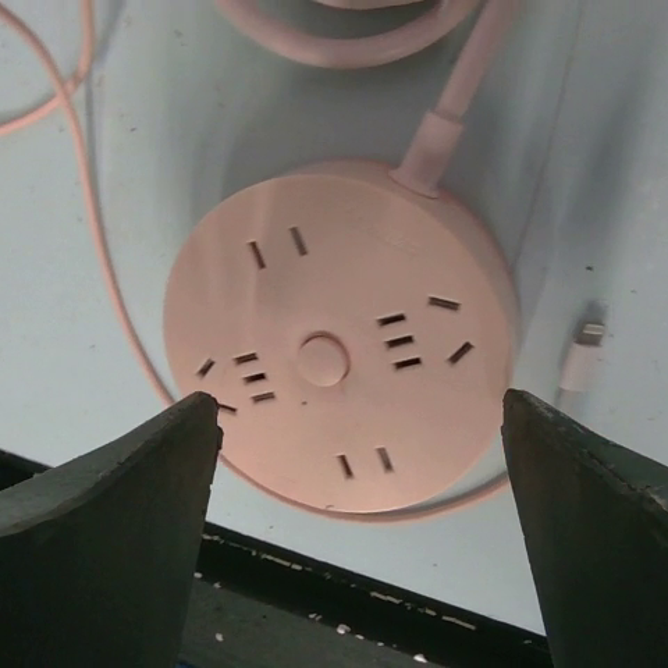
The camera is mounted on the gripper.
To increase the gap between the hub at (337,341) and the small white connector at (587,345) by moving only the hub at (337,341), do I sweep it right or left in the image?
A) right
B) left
B)

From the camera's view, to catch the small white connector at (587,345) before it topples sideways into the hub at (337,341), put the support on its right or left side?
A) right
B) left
B)

